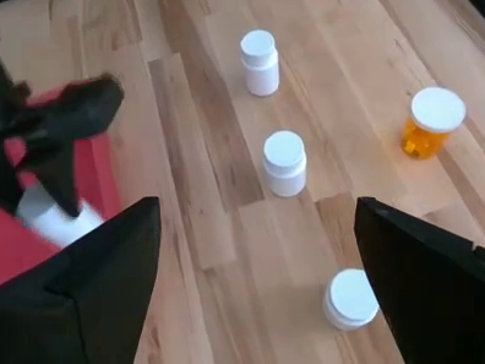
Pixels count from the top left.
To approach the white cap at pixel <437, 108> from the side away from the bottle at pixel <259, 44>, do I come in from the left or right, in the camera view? right
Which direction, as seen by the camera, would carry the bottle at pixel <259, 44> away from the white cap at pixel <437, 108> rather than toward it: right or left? left
